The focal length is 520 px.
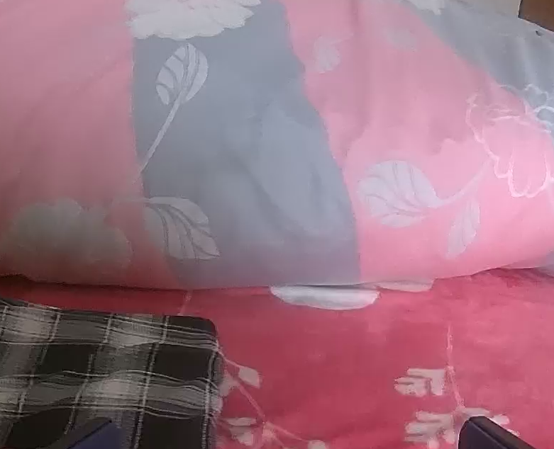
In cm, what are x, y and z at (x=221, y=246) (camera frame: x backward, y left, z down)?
(-36.8, 3.9, 1.5)

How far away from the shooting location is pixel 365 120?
0.388 m

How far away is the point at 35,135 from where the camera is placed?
33.4 cm

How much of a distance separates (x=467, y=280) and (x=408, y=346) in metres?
0.177

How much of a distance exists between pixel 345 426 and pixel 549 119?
1.071ft

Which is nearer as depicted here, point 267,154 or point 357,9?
point 267,154

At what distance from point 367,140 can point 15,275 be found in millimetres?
294

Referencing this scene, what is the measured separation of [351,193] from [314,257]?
0.055m

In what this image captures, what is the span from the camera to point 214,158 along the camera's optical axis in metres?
0.352

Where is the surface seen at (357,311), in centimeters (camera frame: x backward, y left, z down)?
(-41.7, -6.5, 7.0)

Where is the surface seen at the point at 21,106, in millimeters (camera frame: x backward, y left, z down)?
(-334, 178, -87)

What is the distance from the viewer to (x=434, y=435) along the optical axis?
10.56 inches

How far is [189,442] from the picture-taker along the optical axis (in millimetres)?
212

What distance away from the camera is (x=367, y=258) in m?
0.399

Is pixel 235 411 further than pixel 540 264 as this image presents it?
No

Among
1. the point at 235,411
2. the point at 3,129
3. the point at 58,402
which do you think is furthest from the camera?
the point at 3,129

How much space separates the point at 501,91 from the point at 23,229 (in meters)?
0.406

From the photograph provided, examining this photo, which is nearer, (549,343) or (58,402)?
(58,402)

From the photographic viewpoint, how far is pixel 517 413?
0.297 m

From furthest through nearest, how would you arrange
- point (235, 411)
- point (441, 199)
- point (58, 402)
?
point (441, 199) → point (235, 411) → point (58, 402)

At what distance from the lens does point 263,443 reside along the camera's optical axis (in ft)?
0.826

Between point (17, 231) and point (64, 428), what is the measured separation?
18.9cm

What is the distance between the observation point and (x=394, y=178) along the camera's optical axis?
380 millimetres
